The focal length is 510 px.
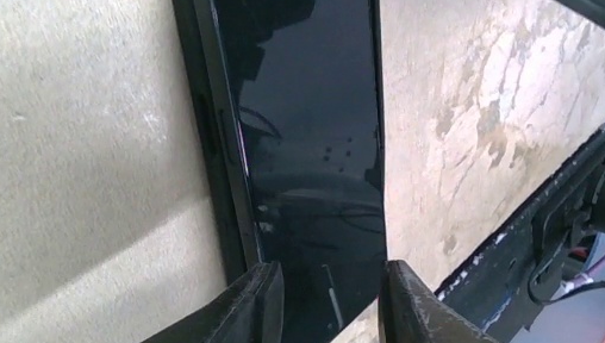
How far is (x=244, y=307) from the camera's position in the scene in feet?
0.341

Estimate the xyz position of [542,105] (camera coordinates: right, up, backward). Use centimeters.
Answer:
(16.1, 4.4, -32.9)

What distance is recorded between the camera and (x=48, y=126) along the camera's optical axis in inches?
5.42

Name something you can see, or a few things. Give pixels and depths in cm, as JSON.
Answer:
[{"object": "black phone case", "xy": [193, 73], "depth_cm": 15.5}]

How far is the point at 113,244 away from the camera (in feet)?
0.519

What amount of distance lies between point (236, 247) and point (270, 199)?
0.022 metres

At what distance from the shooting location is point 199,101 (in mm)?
159

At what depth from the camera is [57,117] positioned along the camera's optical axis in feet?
0.454

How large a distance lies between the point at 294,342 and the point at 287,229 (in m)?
0.052

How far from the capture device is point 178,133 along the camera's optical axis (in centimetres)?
16.1

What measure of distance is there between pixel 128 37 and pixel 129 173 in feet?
0.126

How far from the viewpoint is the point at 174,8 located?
0.150 m

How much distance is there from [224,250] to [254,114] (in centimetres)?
5.3

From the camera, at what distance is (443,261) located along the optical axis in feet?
0.977

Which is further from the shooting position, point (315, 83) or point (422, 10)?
point (422, 10)

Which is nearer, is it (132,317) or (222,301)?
(222,301)

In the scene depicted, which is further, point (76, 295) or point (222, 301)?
point (76, 295)

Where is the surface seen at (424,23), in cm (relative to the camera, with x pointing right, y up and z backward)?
(5.4, 6.6, -22.4)
